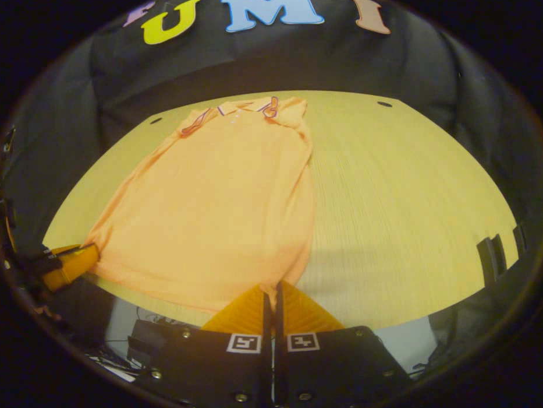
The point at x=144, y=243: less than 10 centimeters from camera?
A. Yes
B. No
B
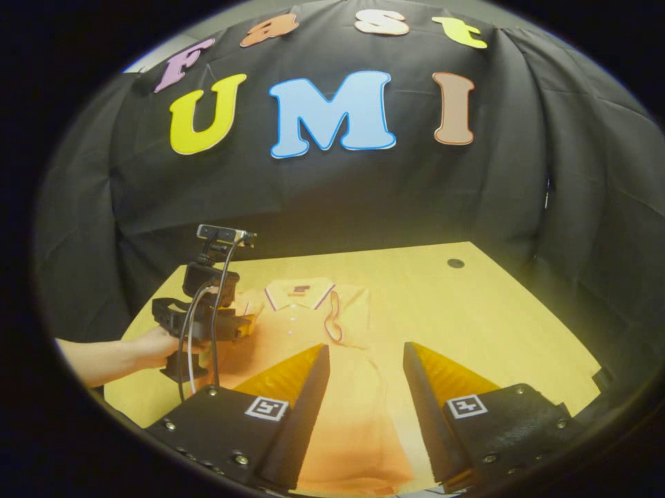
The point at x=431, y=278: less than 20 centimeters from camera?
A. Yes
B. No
B
